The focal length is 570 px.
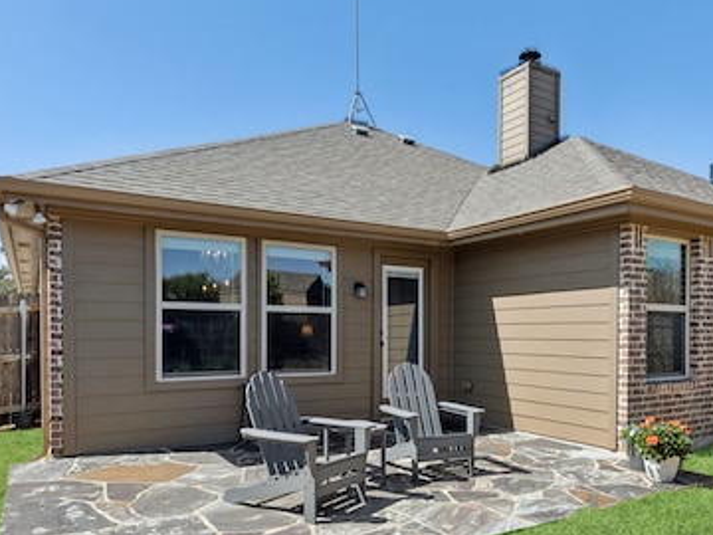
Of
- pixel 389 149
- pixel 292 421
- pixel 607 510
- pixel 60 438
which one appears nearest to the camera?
pixel 607 510

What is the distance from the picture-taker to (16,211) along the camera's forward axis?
19.2ft

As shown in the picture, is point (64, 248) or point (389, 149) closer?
point (64, 248)

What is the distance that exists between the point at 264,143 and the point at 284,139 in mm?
468

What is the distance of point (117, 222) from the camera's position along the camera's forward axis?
618 centimetres

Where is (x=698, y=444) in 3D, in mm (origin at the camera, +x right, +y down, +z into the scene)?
(3864, 1988, 5821)

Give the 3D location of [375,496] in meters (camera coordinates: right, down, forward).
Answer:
(0.16, 1.81, 4.32)

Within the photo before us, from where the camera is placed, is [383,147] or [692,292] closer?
[692,292]

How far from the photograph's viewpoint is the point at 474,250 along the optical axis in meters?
7.68

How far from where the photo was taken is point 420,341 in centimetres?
772

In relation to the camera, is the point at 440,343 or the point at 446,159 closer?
the point at 440,343

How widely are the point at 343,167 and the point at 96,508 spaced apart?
19.2 feet

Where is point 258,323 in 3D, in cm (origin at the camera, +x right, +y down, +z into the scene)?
(-109, 67, 670)

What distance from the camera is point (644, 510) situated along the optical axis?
374 cm

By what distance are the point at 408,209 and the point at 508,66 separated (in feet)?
11.3

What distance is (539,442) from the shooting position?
6.04 metres

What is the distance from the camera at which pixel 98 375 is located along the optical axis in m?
5.99

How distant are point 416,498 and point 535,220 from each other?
3.34m

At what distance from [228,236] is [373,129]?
515 cm

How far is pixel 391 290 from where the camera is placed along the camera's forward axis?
7577 mm

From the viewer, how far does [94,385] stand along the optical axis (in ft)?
19.6

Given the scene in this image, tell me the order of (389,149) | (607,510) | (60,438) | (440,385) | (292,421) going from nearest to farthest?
(607,510)
(292,421)
(60,438)
(440,385)
(389,149)

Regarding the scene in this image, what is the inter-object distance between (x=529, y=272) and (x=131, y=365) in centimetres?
455
